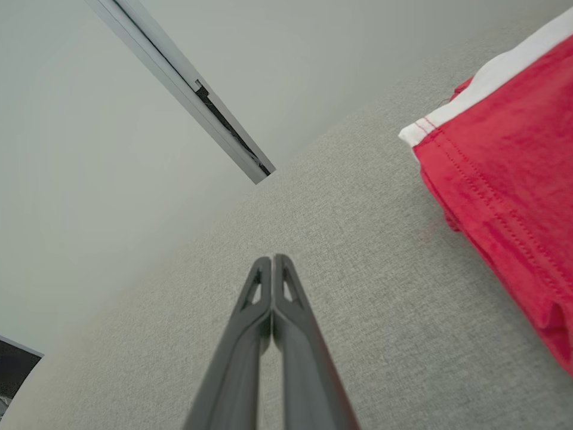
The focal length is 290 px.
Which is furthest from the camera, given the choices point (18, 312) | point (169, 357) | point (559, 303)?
point (18, 312)

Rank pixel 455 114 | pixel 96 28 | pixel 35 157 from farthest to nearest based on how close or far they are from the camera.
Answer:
pixel 35 157 → pixel 96 28 → pixel 455 114

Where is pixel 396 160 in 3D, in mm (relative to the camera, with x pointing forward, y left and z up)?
(259, -93, 46)

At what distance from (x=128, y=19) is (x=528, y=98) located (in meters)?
0.66

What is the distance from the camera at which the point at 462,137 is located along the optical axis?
157 millimetres

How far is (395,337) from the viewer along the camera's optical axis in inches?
6.17

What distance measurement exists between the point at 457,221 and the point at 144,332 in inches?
12.59

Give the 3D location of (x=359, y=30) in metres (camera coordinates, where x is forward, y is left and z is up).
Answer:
(0.611, -0.141, 0.361)

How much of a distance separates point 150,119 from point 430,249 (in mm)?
636

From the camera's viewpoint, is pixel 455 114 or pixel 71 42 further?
pixel 71 42

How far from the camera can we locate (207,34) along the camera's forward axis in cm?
58.2

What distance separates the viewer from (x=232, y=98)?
64.8cm

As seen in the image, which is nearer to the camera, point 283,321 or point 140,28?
point 283,321

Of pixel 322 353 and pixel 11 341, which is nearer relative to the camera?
pixel 322 353

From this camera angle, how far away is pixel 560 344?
0.11 m

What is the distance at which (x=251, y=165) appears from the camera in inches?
28.87

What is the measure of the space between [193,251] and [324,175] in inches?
7.99

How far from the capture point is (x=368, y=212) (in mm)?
232

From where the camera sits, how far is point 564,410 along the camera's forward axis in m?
0.10

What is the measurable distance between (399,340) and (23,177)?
84.2 cm

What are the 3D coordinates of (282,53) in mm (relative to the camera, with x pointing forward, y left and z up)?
(616, 10, 324)

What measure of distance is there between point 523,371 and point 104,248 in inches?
34.48

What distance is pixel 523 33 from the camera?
291 mm
